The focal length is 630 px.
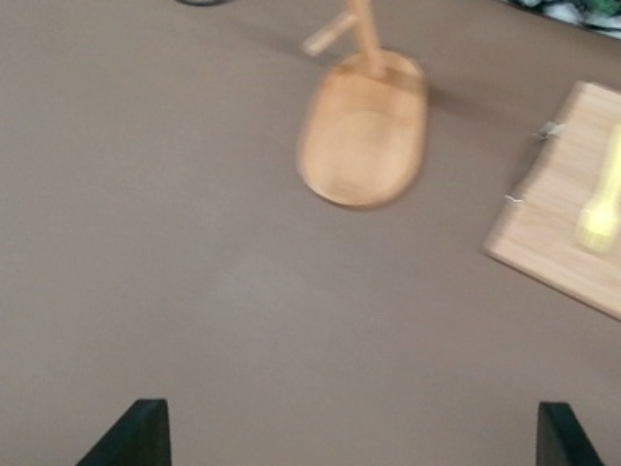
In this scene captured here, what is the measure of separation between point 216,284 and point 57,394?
0.646 feet

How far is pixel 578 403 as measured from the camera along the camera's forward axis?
0.554 m

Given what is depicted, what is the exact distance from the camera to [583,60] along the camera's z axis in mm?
703

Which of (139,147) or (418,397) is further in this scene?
(139,147)

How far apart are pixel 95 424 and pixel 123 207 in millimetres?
251

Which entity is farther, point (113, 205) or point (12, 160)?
point (12, 160)

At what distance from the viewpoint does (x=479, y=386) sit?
1.921 ft

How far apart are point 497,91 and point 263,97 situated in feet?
0.961

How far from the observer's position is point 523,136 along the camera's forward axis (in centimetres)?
68.3

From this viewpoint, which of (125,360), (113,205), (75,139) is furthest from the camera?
(75,139)

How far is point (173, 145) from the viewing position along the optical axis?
0.805m

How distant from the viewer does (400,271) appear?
2.147ft

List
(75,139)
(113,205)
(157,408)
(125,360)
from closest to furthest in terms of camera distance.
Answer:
(157,408), (125,360), (113,205), (75,139)

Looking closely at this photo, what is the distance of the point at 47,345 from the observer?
0.728 m

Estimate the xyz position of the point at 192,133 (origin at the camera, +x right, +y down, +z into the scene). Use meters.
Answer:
(-0.145, -0.127, 0.805)

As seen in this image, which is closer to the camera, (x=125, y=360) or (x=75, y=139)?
(x=125, y=360)

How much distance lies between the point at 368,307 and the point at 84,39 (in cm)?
59.4

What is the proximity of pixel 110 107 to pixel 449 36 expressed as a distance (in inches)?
17.90

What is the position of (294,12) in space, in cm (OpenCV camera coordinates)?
(-2.1, -30.4, 85.4)

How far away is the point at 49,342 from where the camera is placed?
729 mm

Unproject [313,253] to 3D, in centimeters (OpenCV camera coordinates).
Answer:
(0.5, 2.2, 69.1)

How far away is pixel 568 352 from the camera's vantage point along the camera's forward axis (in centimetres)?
57.5

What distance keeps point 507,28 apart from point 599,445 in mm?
497
